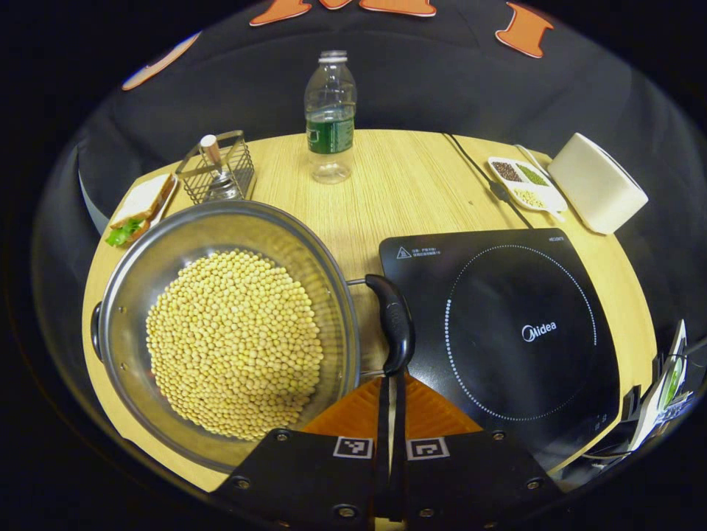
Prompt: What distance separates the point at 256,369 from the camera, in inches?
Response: 6.8

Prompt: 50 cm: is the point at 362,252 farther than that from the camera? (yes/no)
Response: no

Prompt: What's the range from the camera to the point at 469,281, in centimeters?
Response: 18.0

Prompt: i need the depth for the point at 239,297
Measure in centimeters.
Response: 20.8

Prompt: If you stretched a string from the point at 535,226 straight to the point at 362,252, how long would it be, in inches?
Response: 10.5

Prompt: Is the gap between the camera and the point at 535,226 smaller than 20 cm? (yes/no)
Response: no

